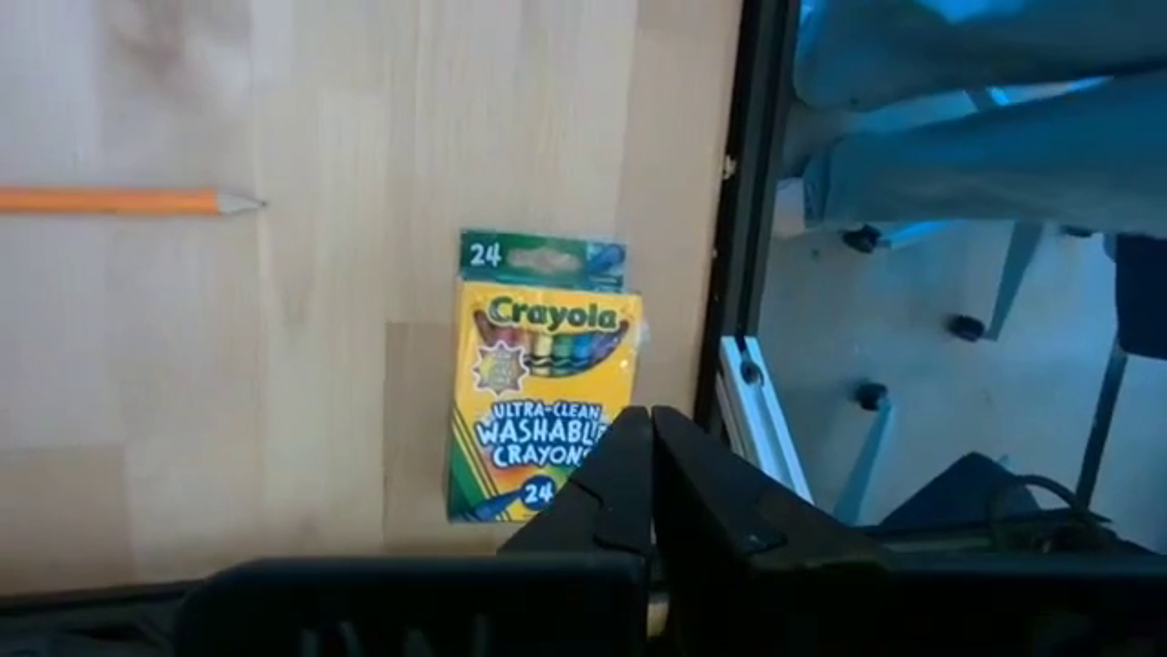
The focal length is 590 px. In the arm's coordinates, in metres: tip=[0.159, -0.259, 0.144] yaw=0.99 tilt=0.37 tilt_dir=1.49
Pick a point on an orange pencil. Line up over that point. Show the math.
Orange pencil: at (75, 203)
Going straight down, the gripper lands at: (513, 333)
Error right in the image: about -0.144 m
Error up in the image: about 0.049 m
Image right, in the arm's axes = (cos(yaw), sin(yaw)) = (cos(0.99), sin(0.99)) = (0.549, 0.836)
Image up, in the arm's axes = (-sin(yaw), cos(yaw)) = (-0.836, 0.549)
Move = error right * image right + error up * image up = -0.144 * (0.549, 0.836) + 0.049 * (-0.836, 0.549) = (-0.120, -0.093) m
Target = tip + move = (0.159, -0.259) + (-0.120, -0.093) = (0.039, -0.352) m
Distance to move = sqrt((-0.120)^2 + (-0.093)^2) = 0.152 m
Lined up already (within 0.02 m)? 0.152 >= 0.02, so no
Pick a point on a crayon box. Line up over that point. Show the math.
Crayon box: at (549, 338)
Going straight down, the gripper lands at: (513, 333)
Error right in the image: about 0.014 m
Error up in the image: about -0.003 m
Image right, in the arm's axes = (cos(yaw), sin(yaw)) = (cos(0.99), sin(0.99)) = (0.549, 0.836)
Image up, in the arm's axes = (-sin(yaw), cos(yaw)) = (-0.836, 0.549)
Move = error right * image right + error up * image up = 0.014 * (0.549, 0.836) + (-0.003) * (-0.836, 0.549) = (0.010, 0.010) m
Target = tip + move = (0.159, -0.259) + (0.010, 0.010) = (0.169, -0.249) m
Distance to move = sqrt(0.010^2 + 0.010^2) = 0.014 m
Lined up already (within 0.02 m)? 0.014 < 0.02, so yes
